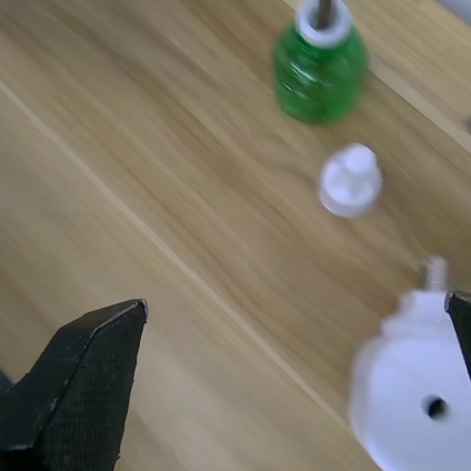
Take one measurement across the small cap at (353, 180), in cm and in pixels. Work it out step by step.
Physical size ≈ 2.8 cm
Endpoints: (320, 180), (381, 180)
Apparent size = 381 - 320 = 61 px
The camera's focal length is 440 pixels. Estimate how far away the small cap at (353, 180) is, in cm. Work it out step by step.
Distance = focal length · physical size / apparent size = 440 · 2.8 / 61 = 20.2 cm
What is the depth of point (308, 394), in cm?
20.1
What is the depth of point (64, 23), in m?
0.228
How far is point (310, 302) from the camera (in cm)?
20.8
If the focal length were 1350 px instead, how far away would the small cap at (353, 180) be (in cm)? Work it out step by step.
Distance = focal length · physical size / apparent size = 1350 · 2.8 / 61 = 62.0 cm
